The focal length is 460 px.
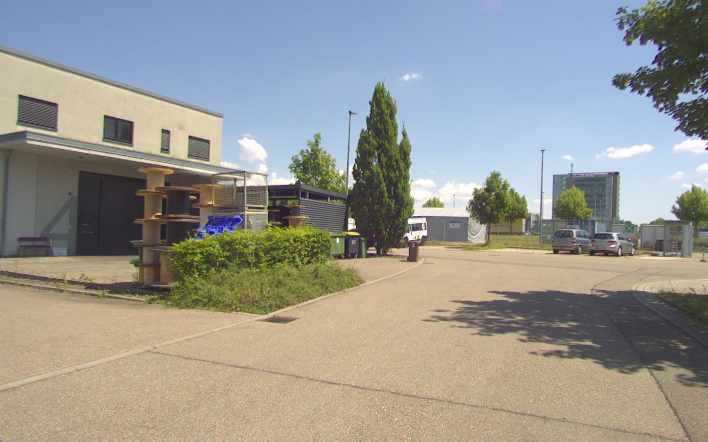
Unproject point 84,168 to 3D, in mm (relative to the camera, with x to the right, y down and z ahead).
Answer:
(-13648, -2621, 24052)

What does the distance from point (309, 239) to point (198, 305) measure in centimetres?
421

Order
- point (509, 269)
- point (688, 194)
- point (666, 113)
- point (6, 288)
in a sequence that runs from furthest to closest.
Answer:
point (688, 194)
point (509, 269)
point (6, 288)
point (666, 113)

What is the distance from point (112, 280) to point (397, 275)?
8.65m

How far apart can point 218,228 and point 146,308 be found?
3248mm

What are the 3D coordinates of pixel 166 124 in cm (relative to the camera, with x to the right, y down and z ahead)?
(-1110, -557, 2794)

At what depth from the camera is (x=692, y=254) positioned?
96.4 ft

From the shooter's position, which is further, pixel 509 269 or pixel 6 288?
pixel 509 269

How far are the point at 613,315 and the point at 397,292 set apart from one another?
15.8 ft

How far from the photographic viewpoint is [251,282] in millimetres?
9333

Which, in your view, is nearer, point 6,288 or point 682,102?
point 682,102

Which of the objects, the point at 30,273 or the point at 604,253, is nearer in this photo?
the point at 30,273

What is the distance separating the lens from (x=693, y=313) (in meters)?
7.67

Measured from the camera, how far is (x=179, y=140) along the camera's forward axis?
28663 millimetres

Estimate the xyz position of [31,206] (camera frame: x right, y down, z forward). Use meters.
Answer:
(-14.97, -0.65, 22.14)

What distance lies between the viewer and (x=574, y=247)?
95.4 feet

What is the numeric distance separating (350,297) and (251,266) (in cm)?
241

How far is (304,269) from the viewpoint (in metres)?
12.1

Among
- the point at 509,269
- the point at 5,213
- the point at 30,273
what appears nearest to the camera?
the point at 30,273

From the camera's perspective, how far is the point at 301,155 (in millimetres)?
32564

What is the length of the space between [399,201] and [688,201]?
68.5 m

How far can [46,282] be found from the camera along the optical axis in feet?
42.7

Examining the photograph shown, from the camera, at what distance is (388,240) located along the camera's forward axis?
24.6m
